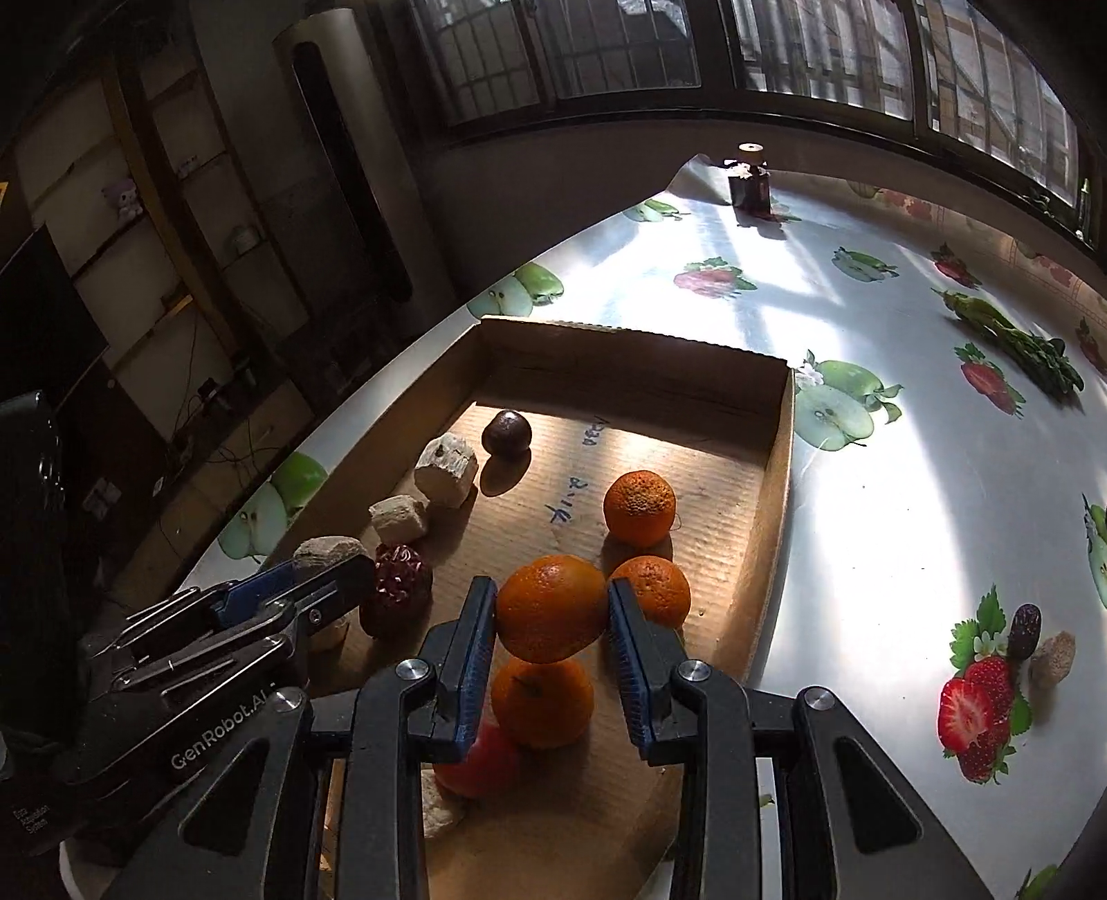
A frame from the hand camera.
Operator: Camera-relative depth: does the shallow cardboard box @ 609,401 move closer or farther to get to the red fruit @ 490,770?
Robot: closer
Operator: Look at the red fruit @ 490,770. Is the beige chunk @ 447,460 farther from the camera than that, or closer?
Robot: farther
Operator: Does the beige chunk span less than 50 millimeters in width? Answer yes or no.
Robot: yes
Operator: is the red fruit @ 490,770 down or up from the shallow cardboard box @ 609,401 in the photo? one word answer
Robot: down
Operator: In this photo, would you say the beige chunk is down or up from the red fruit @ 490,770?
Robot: up
